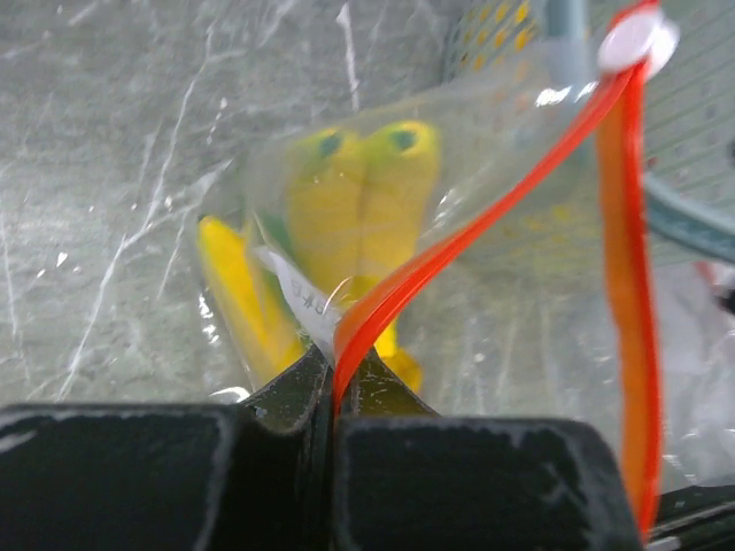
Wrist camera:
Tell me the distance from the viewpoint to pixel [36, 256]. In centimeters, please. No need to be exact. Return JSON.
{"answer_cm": 25}
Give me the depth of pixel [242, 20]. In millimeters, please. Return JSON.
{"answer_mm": 330}
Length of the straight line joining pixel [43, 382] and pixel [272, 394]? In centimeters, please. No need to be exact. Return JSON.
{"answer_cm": 22}
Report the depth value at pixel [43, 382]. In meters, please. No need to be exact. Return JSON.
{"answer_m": 0.24}
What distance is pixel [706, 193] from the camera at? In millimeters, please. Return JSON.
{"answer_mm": 317}
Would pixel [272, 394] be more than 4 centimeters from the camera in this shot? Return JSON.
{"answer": true}
